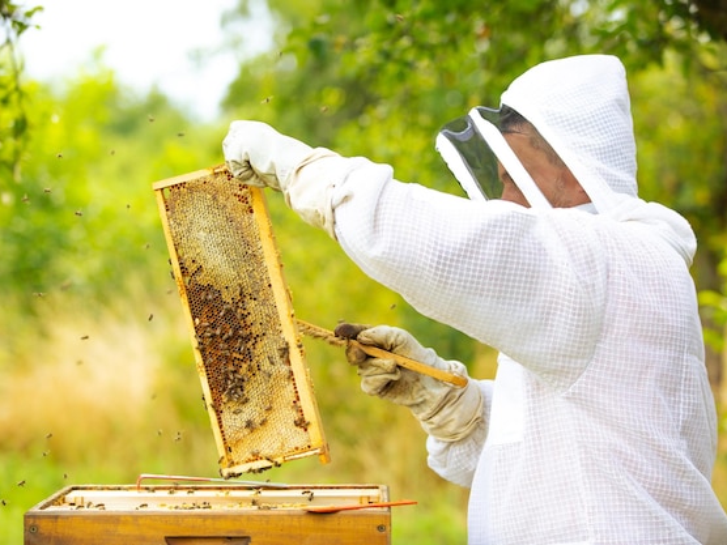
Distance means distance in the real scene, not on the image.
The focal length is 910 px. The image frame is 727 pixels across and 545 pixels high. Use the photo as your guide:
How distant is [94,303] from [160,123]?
1982cm

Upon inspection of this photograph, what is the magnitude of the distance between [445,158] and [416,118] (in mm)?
3378

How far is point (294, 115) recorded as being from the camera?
11730 mm

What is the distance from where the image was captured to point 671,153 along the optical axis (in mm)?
9447

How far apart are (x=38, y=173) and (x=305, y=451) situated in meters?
9.31

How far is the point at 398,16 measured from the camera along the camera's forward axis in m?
4.50

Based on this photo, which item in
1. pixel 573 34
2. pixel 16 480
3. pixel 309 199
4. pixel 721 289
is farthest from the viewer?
pixel 721 289

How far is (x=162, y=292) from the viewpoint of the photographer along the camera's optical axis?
955 centimetres

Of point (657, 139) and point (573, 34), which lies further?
point (657, 139)

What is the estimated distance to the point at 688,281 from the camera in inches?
101

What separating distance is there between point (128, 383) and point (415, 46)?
4.87 m

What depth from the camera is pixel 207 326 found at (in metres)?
2.77

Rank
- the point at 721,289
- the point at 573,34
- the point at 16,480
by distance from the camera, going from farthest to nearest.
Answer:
the point at 721,289
the point at 16,480
the point at 573,34

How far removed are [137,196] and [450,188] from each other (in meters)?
7.27

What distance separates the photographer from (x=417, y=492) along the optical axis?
24.5 ft

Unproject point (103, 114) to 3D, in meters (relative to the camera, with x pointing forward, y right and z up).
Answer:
(12.70, -3.60, 2.20)

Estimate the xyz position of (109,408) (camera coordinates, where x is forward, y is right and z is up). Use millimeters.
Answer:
(8432, -2344, -1253)

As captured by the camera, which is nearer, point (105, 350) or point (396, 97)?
point (396, 97)

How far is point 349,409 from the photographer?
7.95m

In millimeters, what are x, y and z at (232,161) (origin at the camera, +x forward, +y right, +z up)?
(2615, -376, 318)

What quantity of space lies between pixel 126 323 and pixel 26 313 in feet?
5.74

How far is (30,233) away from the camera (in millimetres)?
10837

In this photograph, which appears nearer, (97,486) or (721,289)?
(97,486)
